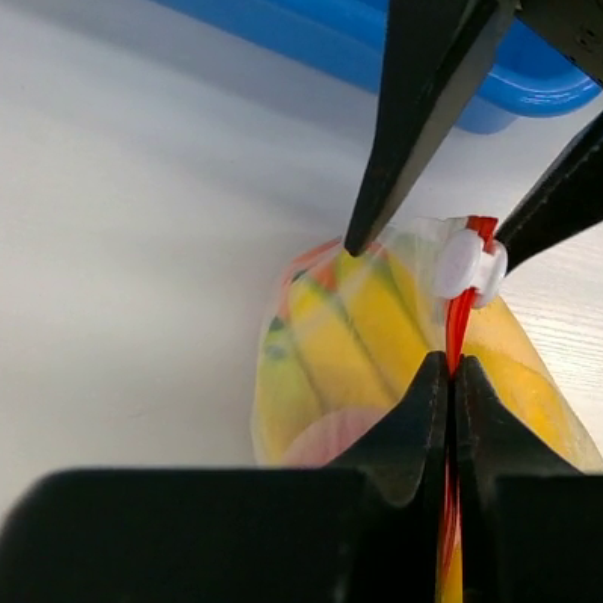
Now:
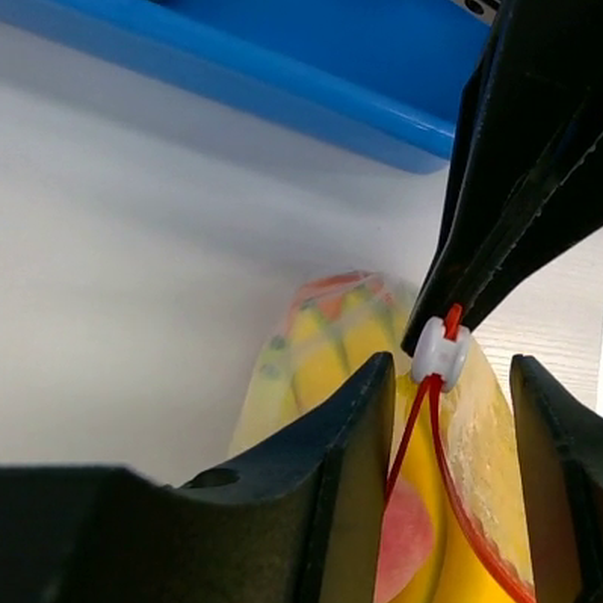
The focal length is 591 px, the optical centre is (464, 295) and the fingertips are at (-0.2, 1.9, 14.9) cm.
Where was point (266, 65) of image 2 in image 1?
[327, 2]
